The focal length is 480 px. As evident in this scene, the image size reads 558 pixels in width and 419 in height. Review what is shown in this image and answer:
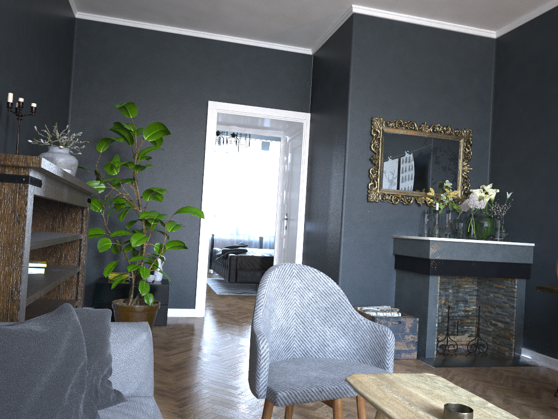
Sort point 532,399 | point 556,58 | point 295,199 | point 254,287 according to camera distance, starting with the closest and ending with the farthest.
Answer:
1. point 532,399
2. point 556,58
3. point 295,199
4. point 254,287

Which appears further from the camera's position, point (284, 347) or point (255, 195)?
point (255, 195)

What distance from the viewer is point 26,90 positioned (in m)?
3.24

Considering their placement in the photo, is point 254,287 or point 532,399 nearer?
point 532,399

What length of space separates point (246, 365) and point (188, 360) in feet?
1.34

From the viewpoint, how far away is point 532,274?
13.4ft

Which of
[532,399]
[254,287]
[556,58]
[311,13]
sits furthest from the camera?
[254,287]

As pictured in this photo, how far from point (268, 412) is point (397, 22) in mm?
3832

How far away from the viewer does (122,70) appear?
4925 millimetres

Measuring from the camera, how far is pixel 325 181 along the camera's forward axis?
4.79 metres

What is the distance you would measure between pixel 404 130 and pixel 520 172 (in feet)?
3.55

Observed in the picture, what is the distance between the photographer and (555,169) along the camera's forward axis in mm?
3920

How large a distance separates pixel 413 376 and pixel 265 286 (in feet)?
2.44

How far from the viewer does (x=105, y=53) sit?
4885 mm

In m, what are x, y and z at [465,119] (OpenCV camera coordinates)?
(1.79, -0.93, 4.63)

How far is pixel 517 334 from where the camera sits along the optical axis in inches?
161

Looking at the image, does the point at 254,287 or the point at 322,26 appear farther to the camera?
the point at 254,287

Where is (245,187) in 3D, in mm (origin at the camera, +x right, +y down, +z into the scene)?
(-681, -594, 9817)

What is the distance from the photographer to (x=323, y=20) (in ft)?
15.3

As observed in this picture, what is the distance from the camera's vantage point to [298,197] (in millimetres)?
5745

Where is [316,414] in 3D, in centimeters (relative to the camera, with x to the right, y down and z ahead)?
(20, 104, 255)

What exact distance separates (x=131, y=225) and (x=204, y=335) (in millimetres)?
1143

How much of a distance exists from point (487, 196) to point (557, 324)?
1241 millimetres
